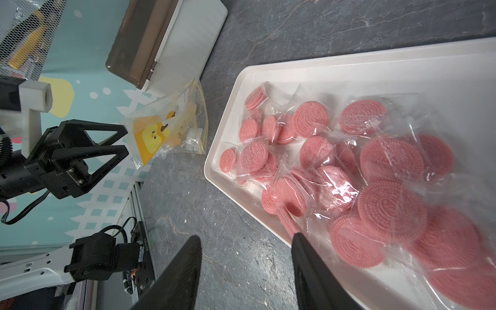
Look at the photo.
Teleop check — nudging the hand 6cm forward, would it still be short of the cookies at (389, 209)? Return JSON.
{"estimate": false}
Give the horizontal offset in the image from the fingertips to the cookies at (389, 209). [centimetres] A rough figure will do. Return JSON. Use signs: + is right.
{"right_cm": 11}
